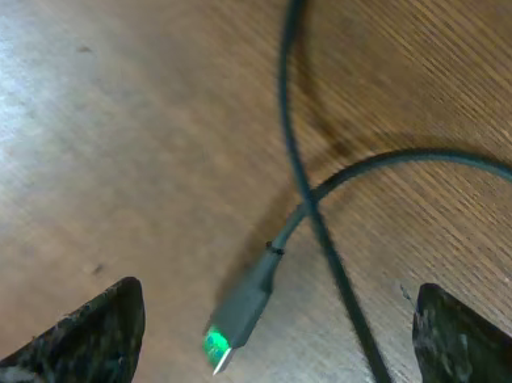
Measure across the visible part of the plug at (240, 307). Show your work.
Physical size ≈ 1.4 cm
Edge pixels: (224, 299), (258, 317)
Size in pixels = sqrt((258 - 224)^2 + (317 - 299)^2) = 38 px
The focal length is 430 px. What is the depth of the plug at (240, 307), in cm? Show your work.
Distance from the camera = focal length * physical size / size in pixels = 430 * 1.4 / 38 = 15.8 cm
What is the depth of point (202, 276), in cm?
15.2
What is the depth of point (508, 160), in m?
0.139
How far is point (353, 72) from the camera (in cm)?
14.2
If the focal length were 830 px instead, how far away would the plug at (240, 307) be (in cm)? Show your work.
Distance from the camera = focal length * physical size / size in pixels = 830 * 1.4 / 38 = 30.6 cm
